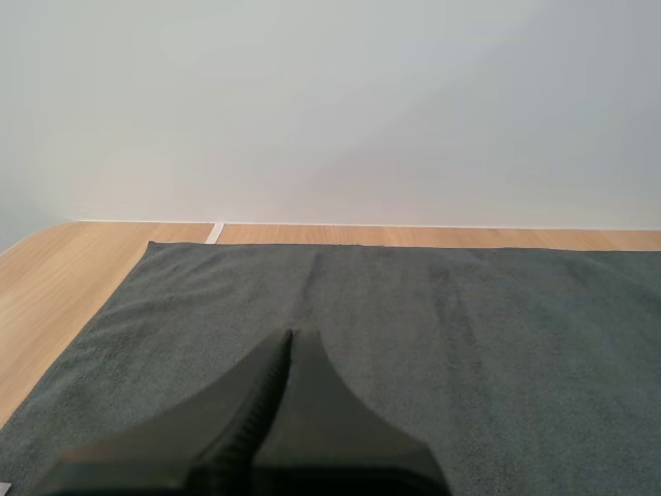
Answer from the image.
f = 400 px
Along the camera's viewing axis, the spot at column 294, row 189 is 47.4cm out.
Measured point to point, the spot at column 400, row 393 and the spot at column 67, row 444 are 20.7cm apart.
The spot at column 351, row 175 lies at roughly 46.3cm from the camera.
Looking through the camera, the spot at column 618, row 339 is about 32.4cm away.
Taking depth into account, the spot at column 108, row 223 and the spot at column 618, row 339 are 54.5cm apart.
